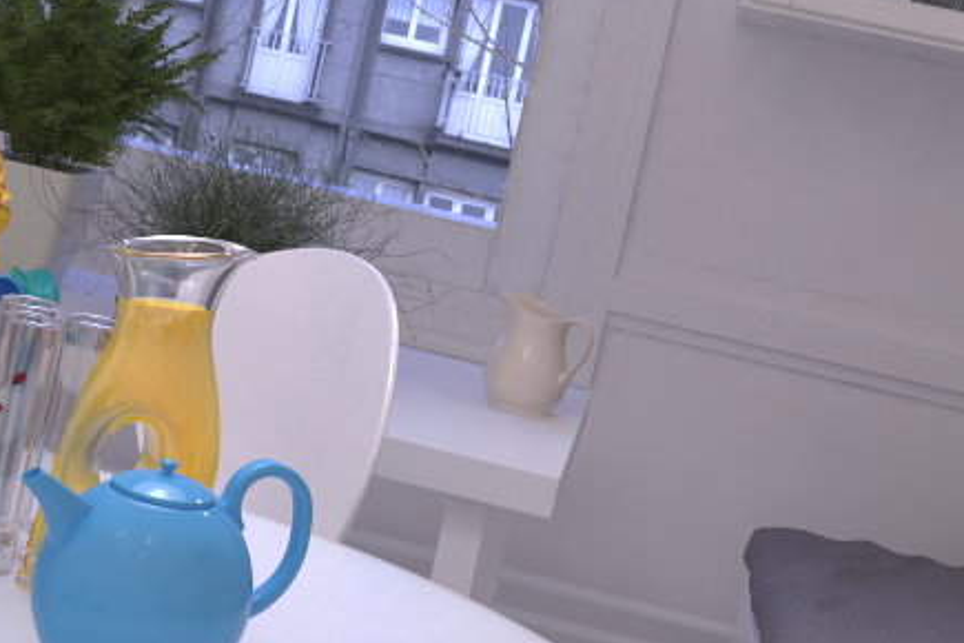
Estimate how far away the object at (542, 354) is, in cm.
270.6
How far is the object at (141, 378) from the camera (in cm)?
141.6
